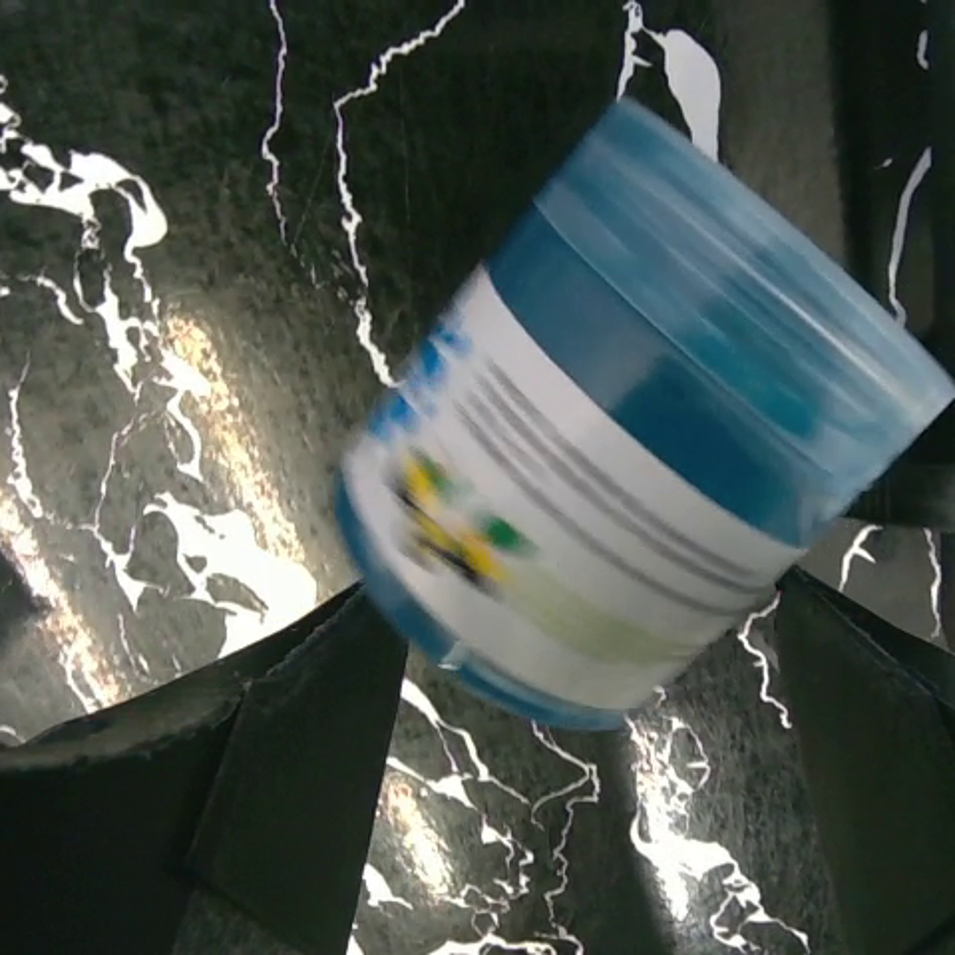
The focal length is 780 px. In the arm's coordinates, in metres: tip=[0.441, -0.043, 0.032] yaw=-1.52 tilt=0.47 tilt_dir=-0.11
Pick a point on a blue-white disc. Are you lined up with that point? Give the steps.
Blue-white disc: at (629, 478)
Spot straight below the gripper: (587, 587)
Gap right in the image ≈ 0.002 m
Gap up in the image ≈ 0.041 m
Image right, in the arm's axes = (cos(yaw), sin(yaw)) = (cos(-1.52), sin(-1.52)) = (0.051, -0.999)
Image up, in the arm's axes = (-sin(yaw), cos(yaw)) = (0.999, 0.051)
Move = gap right * image right + gap up * image up = 0.002 * (0.051, -0.999) + 0.041 * (0.999, 0.051) = (0.041, 0.000) m
Target = tip + move = (0.441, -0.043) + (0.041, 0.000) = (0.482, -0.043) m
Distance to move = sqrt(0.041^2 + 0.000^2) = 0.041 m
Lined up (within 0.02 m)? 0.041 >= 0.02, so no
